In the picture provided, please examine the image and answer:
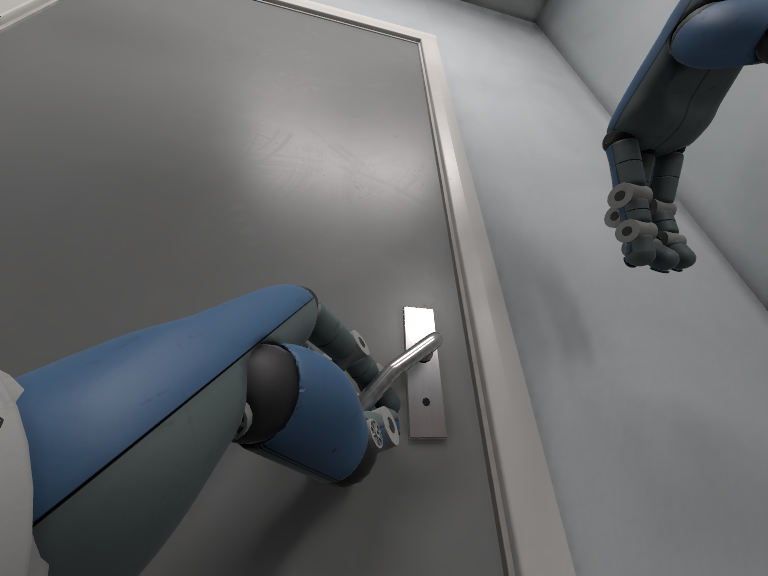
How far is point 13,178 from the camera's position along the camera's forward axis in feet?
1.091

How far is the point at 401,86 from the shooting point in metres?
0.666

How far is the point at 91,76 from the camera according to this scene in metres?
0.455

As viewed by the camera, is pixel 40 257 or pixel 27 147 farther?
pixel 27 147

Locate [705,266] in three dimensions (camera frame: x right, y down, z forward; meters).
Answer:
(0.628, -0.042, 0.527)

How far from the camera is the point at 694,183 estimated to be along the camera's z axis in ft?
2.026

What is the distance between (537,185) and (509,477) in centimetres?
52.5

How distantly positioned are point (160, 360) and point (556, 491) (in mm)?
360

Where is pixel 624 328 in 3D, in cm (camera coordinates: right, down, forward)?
(35.9, 6.0, 40.3)

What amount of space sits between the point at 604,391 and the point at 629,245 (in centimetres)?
18.6

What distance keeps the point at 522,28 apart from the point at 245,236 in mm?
1516

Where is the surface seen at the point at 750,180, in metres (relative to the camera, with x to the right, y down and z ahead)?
(0.723, -0.212, 0.532)

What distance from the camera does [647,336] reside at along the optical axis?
40.4cm

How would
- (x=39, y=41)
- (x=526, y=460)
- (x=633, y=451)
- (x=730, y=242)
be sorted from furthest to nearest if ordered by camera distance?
(x=730, y=242)
(x=39, y=41)
(x=633, y=451)
(x=526, y=460)

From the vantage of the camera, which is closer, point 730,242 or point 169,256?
point 169,256

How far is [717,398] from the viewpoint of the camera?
372 mm

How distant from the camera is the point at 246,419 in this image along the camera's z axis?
93mm

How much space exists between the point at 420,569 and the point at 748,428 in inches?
18.62

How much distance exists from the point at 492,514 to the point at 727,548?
0.257m

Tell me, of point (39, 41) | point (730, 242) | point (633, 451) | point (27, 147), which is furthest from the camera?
point (730, 242)

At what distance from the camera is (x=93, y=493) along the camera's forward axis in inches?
2.09

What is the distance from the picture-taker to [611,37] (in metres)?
0.859
